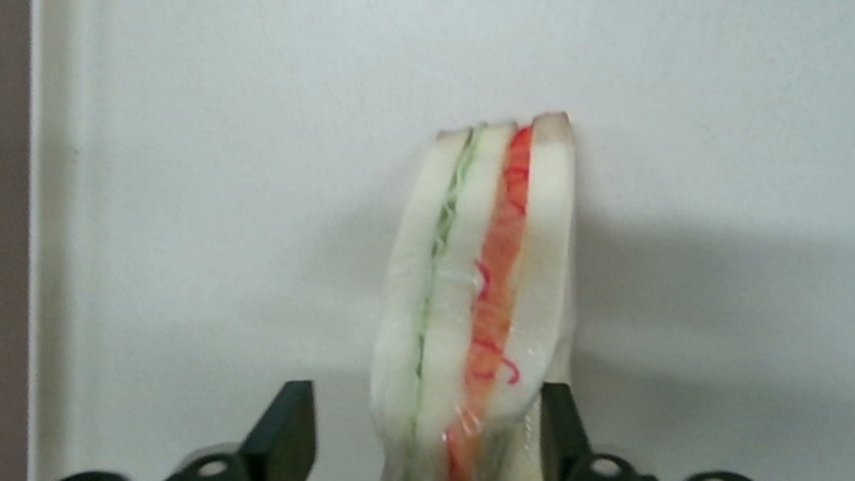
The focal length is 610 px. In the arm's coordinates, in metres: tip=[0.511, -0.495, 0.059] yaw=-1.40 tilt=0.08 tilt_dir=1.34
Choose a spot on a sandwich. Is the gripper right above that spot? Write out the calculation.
Sandwich: pixel (479, 281)
Going straight down, the gripper lands at: (430, 406)
Error right in the image ≈ 0.014 m
Error up in the image ≈ 0.035 m
Image right, in the arm's axes = (cos(yaw), sin(yaw)) = (cos(-1.40), sin(-1.40)) = (0.170, -0.985)
Image up, in the arm's axes = (-sin(yaw), cos(yaw)) = (0.985, 0.170)
Move = error right * image right + error up * image up = 0.014 * (0.170, -0.985) + 0.035 * (0.985, 0.170) = (0.037, -0.008) m
New position = tip + move = (0.511, -0.495) + (0.037, -0.008) = (0.548, -0.503) m
Distance to move = sqrt(0.037^2 + (-0.008)^2) = 0.038 m
Lined up (within 0.02 m)? 0.038 >= 0.02, so no
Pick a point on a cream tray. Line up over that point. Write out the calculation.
Cream tray: pixel (206, 64)
Going straight down, the gripper lands at: (430, 406)
Error right in the image ≈ -0.084 m
Error up in the image ≈ 0.098 m
Image right, in the arm's axes = (cos(yaw), sin(yaw)) = (cos(-1.40), sin(-1.40)) = (0.170, -0.985)
Image up, in the arm's axes = (-sin(yaw), cos(yaw)) = (0.985, 0.170)
Move = error right * image right + error up * image up = -0.084 * (0.170, -0.985) + 0.098 * (0.985, 0.170) = (0.082, 0.099) m
New position = tip + move = (0.511, -0.495) + (0.082, 0.099) = (0.593, -0.396) m
Distance to move = sqrt(0.082^2 + 0.099^2) = 0.129 m
Lined up before moving (within 0.02 m)? 0.129 >= 0.02, so no
